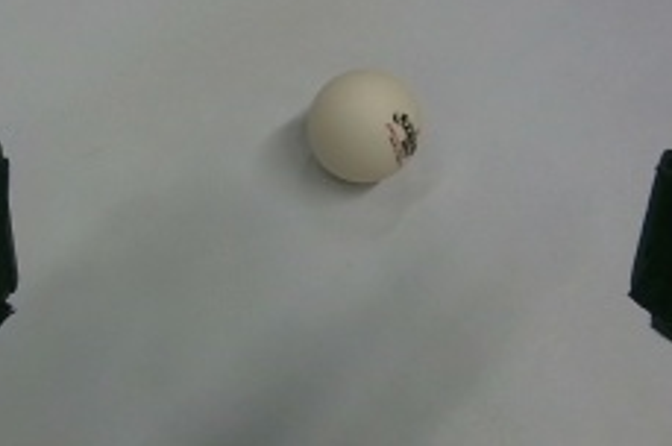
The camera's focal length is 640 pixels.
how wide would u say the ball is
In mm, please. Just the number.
39

